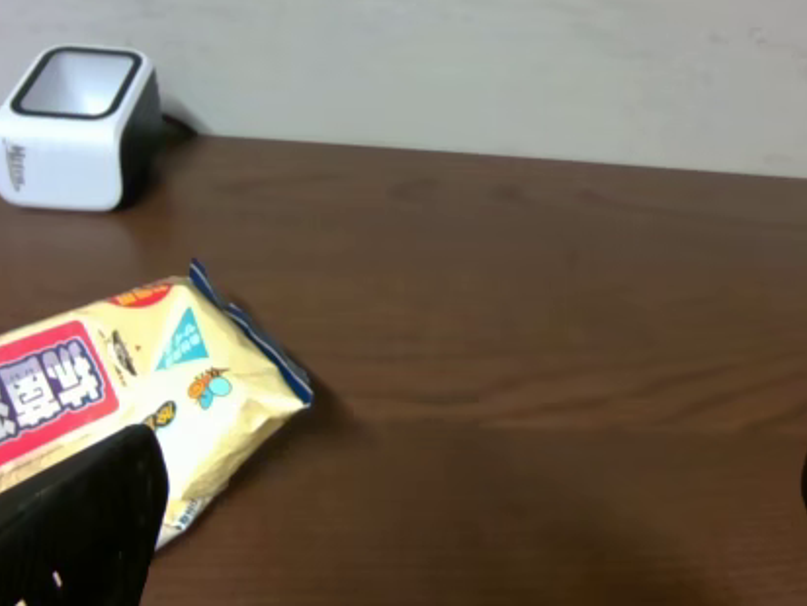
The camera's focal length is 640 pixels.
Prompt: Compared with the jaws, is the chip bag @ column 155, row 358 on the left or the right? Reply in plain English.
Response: To reach the chip bag @ column 155, row 358, the hand has to go left.

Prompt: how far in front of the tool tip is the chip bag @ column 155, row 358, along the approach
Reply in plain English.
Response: The approach-axis offset between the TCP and the chip bag @ column 155, row 358 is 15.4 centimetres.

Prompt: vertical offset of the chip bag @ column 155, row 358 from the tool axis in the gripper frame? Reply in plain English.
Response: The gripper's vertical error to the chip bag @ column 155, row 358, expressed in its own frame, is 8.3 centimetres down.

